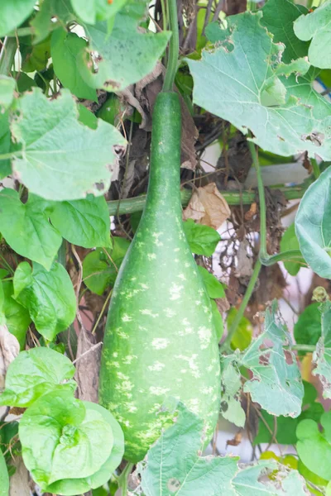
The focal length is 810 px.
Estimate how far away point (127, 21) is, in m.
0.726
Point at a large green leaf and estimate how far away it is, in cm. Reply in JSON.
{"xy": [208, 470], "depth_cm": 85.9}
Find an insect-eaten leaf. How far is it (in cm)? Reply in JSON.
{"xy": [268, 370], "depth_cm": 97.9}
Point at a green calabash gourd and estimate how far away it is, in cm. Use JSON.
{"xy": [159, 311], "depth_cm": 87.3}
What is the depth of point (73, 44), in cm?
83.2
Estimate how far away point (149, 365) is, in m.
0.868
